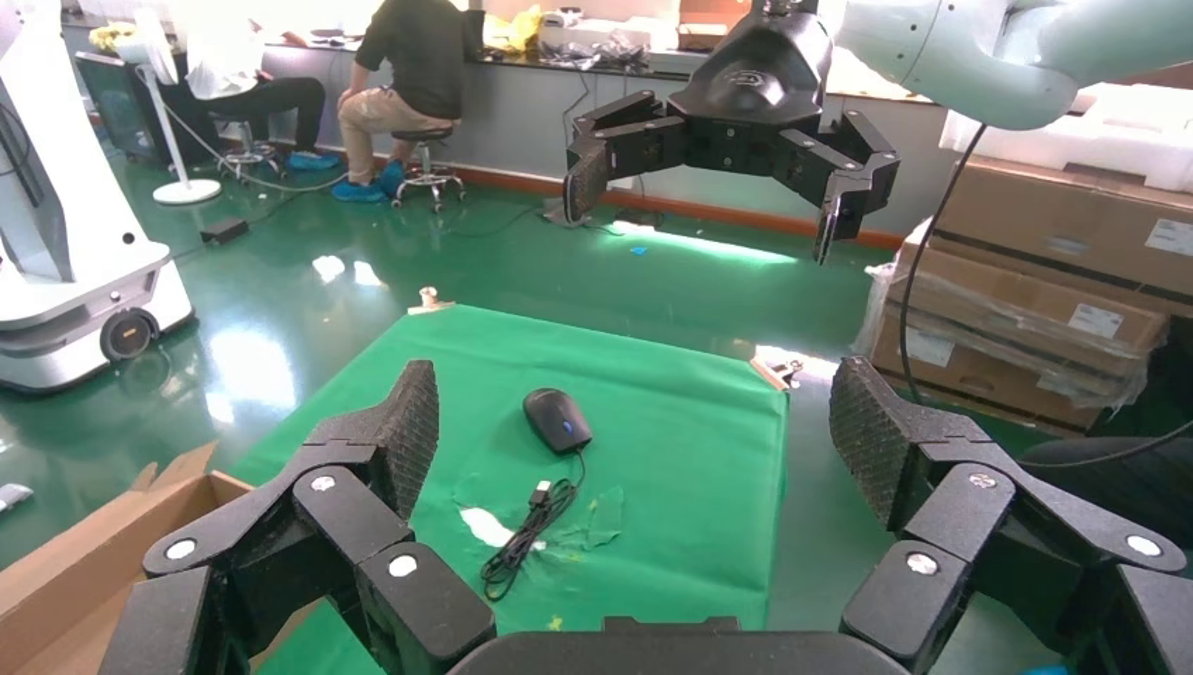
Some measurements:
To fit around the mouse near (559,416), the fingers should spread six centimetres.
